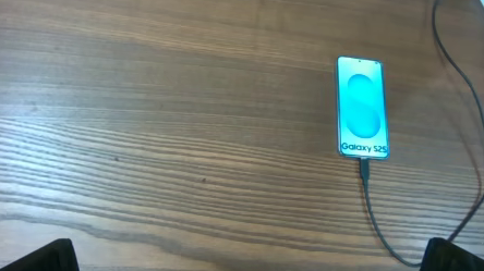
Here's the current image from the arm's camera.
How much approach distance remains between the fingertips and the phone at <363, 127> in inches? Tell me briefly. 14.3 inches or so.
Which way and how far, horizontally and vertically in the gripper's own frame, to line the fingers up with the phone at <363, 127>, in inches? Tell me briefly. The gripper should go 6.0 inches right and 5.2 inches down.
